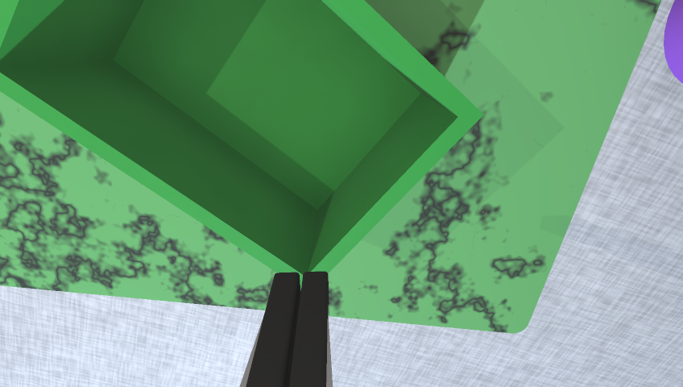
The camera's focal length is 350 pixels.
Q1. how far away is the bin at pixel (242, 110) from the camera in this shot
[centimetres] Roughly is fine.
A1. The depth is 24 centimetres.

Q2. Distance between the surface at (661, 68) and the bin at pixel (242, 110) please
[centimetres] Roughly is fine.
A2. 28 centimetres

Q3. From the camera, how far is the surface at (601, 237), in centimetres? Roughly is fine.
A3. Maybe 27 centimetres.

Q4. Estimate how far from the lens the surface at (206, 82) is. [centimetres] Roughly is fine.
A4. Somewhere near 23 centimetres.

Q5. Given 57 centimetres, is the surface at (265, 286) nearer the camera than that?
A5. yes

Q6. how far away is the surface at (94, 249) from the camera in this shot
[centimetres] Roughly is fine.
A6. Somewhere near 28 centimetres.

